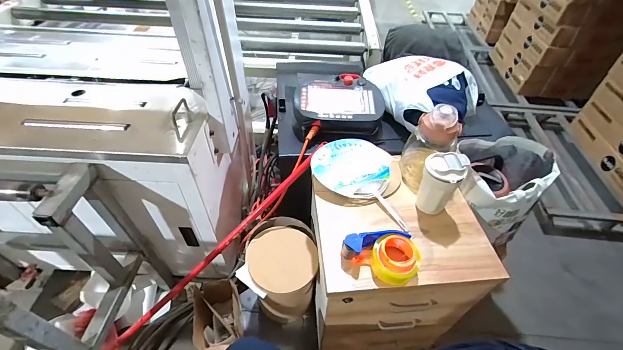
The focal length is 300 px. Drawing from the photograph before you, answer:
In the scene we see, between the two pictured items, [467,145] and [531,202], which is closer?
[531,202]

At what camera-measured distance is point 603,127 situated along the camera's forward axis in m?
1.63

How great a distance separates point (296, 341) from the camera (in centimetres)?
110.3

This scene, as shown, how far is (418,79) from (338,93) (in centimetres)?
25.2

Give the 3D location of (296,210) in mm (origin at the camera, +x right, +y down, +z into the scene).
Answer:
(-57, 139, 1176)

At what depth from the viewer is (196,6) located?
2.041ft

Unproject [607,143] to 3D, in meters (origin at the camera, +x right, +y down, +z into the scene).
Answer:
(1.567, -0.167, 1.594)

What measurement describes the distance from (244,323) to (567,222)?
163.6cm

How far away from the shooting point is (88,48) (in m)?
1.06

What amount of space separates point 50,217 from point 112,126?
0.26 metres

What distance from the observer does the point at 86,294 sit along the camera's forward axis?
3.486ft

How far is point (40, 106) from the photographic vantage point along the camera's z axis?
2.659ft

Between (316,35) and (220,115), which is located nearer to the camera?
(220,115)

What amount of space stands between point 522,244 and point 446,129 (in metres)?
1.05

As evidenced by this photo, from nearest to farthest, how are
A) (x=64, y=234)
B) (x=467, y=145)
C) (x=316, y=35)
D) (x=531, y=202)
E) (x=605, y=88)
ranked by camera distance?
(x=64, y=234), (x=531, y=202), (x=467, y=145), (x=605, y=88), (x=316, y=35)

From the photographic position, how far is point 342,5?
1.69 meters

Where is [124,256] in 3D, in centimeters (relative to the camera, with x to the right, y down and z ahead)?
(-56.1, 24.5, 90.3)

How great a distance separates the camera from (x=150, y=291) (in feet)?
3.64

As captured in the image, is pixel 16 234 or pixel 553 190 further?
pixel 553 190

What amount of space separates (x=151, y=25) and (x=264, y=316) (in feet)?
6.76

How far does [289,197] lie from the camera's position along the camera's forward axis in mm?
1216

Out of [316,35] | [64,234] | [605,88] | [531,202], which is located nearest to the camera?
[64,234]

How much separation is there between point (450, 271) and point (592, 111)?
170.0 cm
